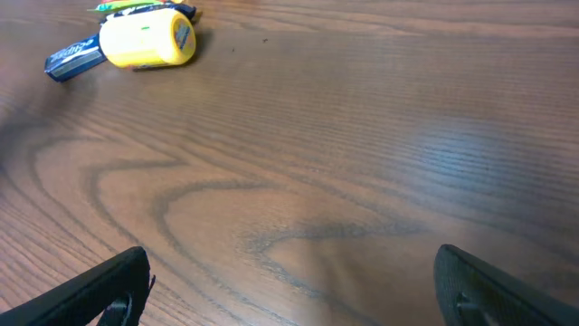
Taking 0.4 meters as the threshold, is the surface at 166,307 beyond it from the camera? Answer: no
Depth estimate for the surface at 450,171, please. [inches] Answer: 7.7
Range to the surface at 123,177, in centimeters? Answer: 27.2
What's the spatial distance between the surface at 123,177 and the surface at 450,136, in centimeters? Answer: 27.8
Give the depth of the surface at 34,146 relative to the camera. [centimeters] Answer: 33.3
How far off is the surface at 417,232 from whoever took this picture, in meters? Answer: 0.181
